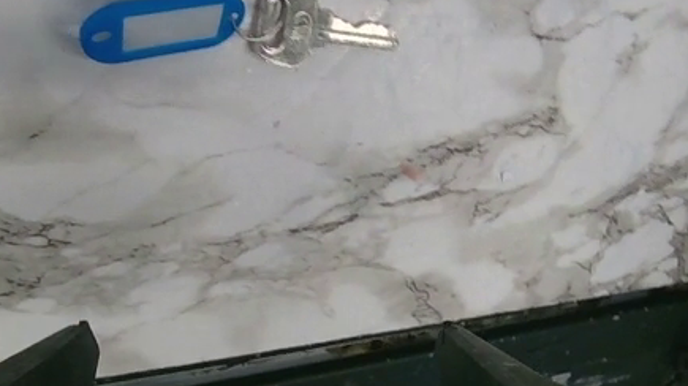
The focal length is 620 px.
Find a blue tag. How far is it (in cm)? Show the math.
Location: (154, 26)
Opposite edges: (79, 38), (243, 11)
Apparent size = √((243 - 79)² + (38 - 11)²) = 166 px
Actual size ≈ 4.9 cm
Depth = focal length · actual size / apparent size = 620 · 4.9 / 166 = 18.3 cm
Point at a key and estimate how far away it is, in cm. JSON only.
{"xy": [291, 24], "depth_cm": 19.8}
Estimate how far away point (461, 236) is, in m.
0.288
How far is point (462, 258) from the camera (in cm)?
29.8
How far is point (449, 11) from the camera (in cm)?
21.6
